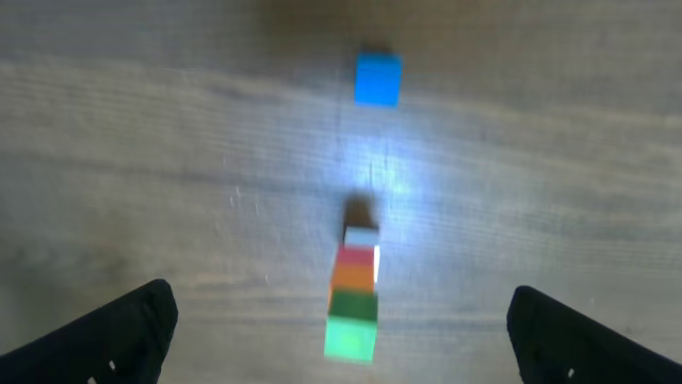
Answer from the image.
Please give the horizontal and the vertical move that line up the jaws with the blue cube at x=379, y=65. Measure in centimeters.
Answer:
Right: 2.0 cm; up: 4.5 cm
How far must the fingertips go to be at the green cube at x=352, y=332? Measure in centimeters.
Answer:
~9.4 cm
What's the remaining forward stroke to the blue cube at x=379, y=65? Measure in centimeters.
Answer:
~14.1 cm
